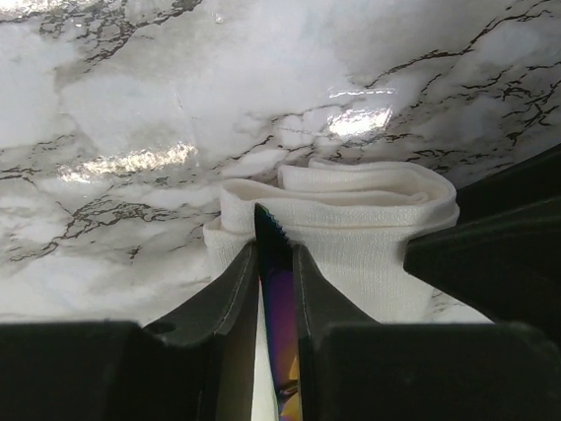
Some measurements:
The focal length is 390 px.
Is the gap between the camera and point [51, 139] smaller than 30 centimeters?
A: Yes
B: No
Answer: A
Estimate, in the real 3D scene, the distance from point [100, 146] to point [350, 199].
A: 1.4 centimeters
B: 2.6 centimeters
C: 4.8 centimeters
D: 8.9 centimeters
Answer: D
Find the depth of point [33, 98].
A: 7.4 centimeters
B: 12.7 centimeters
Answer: B
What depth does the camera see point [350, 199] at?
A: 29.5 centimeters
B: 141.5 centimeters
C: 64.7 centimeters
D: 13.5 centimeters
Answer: D
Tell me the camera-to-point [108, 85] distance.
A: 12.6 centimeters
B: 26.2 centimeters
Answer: A
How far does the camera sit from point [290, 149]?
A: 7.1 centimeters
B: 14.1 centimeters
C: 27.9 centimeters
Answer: B
